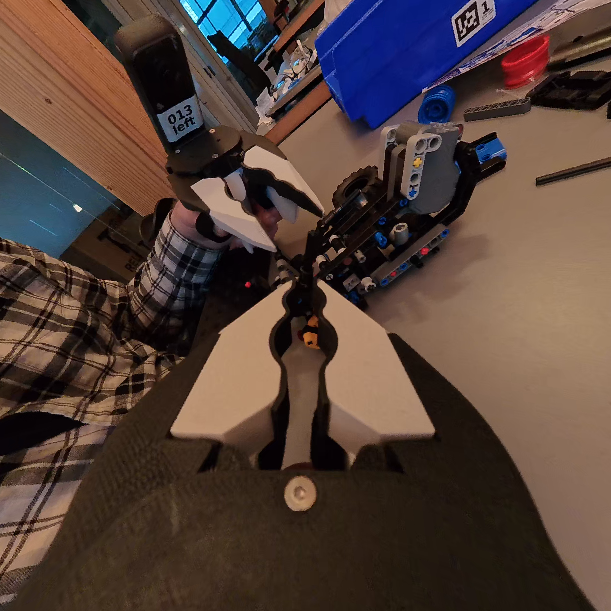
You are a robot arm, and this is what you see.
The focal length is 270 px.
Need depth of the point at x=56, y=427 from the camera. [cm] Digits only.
21.4
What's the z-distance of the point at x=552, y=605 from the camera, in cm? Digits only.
3.8
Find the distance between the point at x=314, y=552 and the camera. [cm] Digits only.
4.2
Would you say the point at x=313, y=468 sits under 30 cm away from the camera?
Yes
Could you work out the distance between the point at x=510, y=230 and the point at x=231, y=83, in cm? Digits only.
636.1
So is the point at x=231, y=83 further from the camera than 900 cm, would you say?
No
